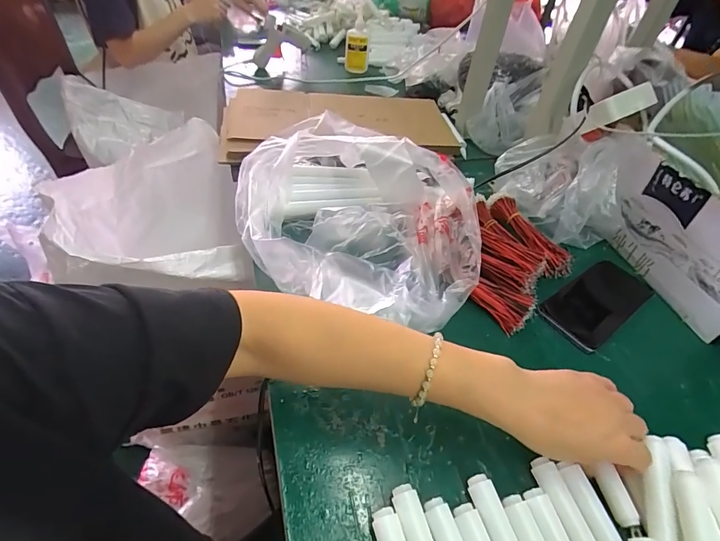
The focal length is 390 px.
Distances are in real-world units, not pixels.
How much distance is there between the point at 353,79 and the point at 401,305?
0.650 meters

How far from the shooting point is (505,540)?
27.9 centimetres

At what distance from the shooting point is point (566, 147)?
1.687 feet

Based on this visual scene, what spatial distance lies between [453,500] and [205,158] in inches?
24.75

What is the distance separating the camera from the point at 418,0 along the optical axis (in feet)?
3.328

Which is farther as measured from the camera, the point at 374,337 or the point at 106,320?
the point at 374,337

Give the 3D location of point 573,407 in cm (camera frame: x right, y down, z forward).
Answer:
(15.6, 10.0, 28.3)

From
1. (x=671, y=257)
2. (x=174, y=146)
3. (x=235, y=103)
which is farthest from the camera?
(x=235, y=103)

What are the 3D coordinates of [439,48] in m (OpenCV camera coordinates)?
(0.145, -0.404, 0.706)

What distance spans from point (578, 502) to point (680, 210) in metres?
0.341

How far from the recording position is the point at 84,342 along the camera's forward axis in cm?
20.2

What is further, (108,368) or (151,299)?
(151,299)

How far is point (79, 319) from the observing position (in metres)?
0.205

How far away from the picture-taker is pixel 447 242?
440 mm

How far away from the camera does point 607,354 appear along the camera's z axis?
0.414 m

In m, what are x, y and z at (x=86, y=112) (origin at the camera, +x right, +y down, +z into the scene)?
(-0.724, -0.418, 1.025)

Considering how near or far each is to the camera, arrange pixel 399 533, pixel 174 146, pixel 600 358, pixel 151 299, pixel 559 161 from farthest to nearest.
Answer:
pixel 174 146 → pixel 559 161 → pixel 600 358 → pixel 399 533 → pixel 151 299

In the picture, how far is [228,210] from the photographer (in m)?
0.749

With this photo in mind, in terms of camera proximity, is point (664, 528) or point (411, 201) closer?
point (664, 528)

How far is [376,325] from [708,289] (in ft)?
1.292

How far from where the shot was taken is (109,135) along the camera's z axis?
3.485 ft

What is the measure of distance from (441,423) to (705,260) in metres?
0.347

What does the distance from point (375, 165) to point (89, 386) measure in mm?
372
